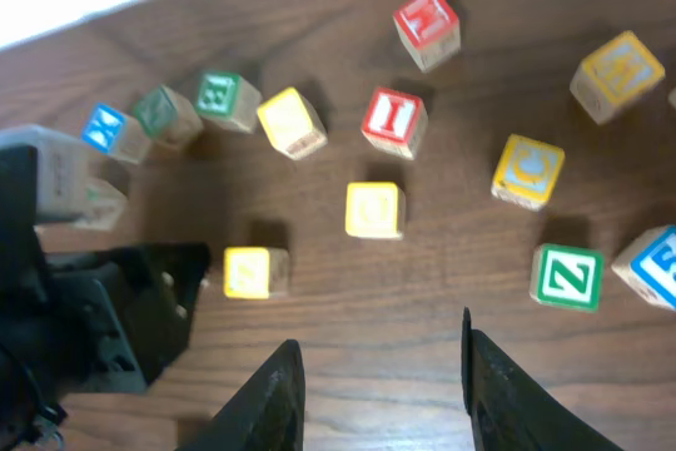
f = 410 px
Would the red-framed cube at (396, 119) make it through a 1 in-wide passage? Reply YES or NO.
NO
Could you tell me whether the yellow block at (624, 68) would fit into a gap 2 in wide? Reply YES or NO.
YES
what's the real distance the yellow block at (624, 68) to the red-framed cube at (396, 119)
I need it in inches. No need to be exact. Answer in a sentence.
That's roughly 5 in.
